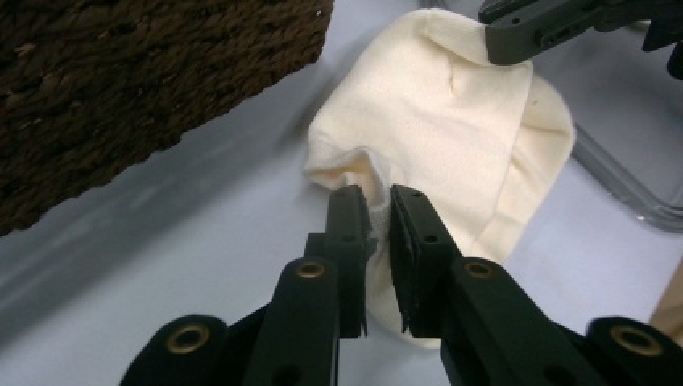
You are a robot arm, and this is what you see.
Which of point <422, 58> and point <52, 78> is at the front, depth-wise?
Answer: point <52, 78>
From the camera, how far is the cream cloth @ <435, 121> in millimeters? Digits only.
Answer: 127
Pick the farther one: point <418, 106> or point <2, 76>.
Answer: point <418, 106>
